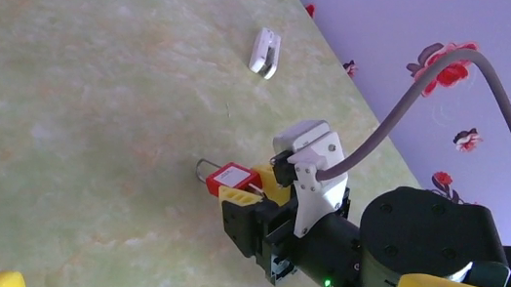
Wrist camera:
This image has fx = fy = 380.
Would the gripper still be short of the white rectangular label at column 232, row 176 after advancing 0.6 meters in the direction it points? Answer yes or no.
no
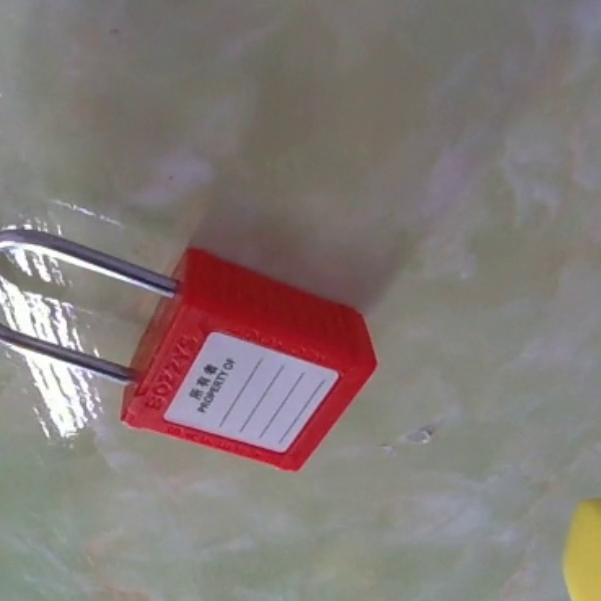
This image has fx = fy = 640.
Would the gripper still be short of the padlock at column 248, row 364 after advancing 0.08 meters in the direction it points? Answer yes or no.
no
